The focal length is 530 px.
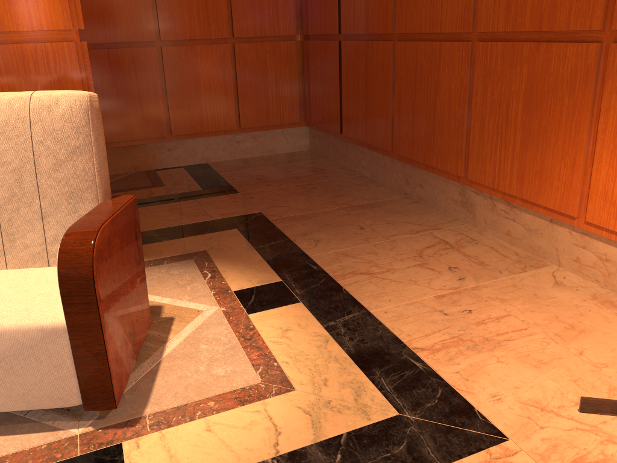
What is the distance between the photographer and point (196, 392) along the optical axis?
70.3 inches

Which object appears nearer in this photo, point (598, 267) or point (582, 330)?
point (582, 330)

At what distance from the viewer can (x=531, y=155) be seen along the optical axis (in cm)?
259

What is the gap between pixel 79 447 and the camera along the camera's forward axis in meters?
1.57

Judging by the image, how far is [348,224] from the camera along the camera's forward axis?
128 inches

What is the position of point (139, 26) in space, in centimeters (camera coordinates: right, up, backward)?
(-138, 150, -436)

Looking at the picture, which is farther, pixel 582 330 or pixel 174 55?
pixel 174 55

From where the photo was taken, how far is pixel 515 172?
107 inches

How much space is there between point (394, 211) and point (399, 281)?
102 centimetres

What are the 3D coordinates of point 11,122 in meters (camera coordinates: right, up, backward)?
(-1.00, 0.30, -1.81)

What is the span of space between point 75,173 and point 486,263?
1.92m

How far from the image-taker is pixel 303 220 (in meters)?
3.36

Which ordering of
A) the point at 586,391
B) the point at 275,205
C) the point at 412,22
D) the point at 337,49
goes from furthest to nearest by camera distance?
1. the point at 337,49
2. the point at 275,205
3. the point at 412,22
4. the point at 586,391

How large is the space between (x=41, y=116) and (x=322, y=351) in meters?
1.29

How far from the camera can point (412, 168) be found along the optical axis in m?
3.67

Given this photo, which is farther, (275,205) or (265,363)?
(275,205)

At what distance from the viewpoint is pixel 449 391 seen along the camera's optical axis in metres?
1.74

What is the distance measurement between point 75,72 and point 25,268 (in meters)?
0.91

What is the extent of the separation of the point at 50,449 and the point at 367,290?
139 centimetres

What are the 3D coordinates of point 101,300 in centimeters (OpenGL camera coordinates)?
(-61, -26, -156)

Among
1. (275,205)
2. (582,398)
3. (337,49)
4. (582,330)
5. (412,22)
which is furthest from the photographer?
(337,49)

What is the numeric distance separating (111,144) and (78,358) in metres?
3.28

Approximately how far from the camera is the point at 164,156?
4.78 metres
